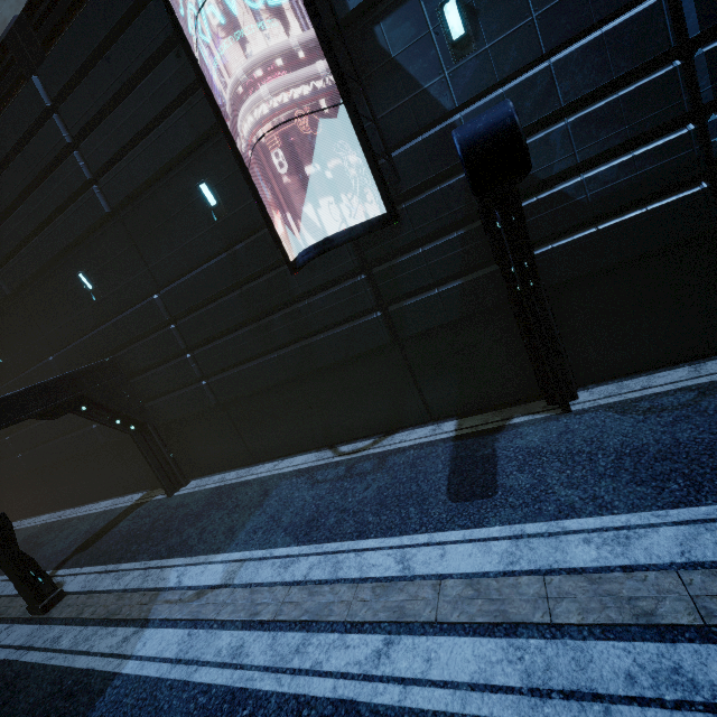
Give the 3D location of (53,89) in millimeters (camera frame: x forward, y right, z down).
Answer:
(8969, -7637, -6741)

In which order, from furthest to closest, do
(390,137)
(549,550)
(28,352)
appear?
(28,352)
(390,137)
(549,550)

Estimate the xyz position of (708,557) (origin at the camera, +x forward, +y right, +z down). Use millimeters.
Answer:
(3668, 3582, 2035)

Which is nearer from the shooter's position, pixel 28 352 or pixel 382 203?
pixel 382 203

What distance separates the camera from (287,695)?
414 centimetres

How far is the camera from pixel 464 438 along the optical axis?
7.68m

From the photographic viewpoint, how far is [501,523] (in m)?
5.14

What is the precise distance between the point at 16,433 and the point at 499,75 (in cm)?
2091

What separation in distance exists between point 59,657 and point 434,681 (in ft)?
23.6

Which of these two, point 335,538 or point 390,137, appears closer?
point 335,538

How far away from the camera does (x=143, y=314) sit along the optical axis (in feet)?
34.7

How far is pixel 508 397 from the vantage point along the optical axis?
8180 millimetres

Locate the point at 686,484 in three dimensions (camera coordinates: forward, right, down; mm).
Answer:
(4496, 4110, 1581)

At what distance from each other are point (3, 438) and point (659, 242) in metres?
23.5

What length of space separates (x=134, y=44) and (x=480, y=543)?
12.0 metres

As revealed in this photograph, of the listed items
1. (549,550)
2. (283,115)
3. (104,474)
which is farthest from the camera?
(104,474)

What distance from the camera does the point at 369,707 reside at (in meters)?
3.67

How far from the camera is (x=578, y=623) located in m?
3.57

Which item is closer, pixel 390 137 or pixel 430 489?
pixel 430 489

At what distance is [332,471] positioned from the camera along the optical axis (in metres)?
8.84

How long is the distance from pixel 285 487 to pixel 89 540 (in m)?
7.56

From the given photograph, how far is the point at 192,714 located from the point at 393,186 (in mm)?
8795

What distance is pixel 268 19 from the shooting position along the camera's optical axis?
7.01 m
